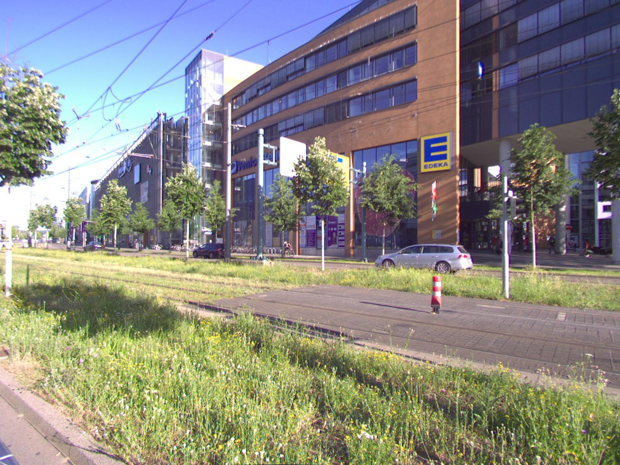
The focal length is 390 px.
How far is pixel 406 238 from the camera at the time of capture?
40693mm

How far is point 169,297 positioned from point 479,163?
131ft

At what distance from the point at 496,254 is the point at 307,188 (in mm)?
22392

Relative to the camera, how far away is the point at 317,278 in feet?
50.7

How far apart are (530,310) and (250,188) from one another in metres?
51.3

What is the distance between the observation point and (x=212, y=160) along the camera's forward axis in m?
61.8

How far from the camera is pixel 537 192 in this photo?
77.1 ft

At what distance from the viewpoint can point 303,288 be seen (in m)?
13.4

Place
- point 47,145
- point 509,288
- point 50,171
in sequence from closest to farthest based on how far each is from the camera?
point 47,145 → point 50,171 → point 509,288

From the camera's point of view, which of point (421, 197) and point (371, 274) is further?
point (421, 197)

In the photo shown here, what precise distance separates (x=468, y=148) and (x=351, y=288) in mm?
27745

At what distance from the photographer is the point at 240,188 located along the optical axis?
57.2 m

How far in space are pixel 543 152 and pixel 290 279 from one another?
53.4 ft

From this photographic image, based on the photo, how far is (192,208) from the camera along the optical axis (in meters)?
24.6

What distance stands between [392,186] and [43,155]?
77.6 ft

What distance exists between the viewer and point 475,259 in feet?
60.0

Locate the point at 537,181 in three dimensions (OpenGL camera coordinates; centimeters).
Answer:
(1326, 292, -2374)

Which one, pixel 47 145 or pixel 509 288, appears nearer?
pixel 47 145

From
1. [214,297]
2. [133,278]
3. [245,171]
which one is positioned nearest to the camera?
[214,297]

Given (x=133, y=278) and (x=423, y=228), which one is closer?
(x=133, y=278)

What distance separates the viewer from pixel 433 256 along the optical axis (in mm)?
19197

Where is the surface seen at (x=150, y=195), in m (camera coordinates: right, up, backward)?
(-30.47, 6.89, -71.66)

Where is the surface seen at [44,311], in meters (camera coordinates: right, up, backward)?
(-5.35, -1.55, -7.42)
